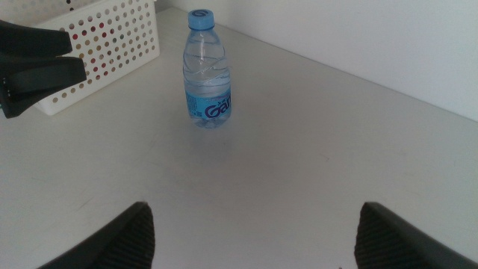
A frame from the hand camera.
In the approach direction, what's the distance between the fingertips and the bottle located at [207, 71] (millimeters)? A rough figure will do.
341 millimetres
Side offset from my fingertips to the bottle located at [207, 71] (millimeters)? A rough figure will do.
left: 50 millimetres
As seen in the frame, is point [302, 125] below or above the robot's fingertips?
above
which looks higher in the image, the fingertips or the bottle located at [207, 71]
the bottle located at [207, 71]
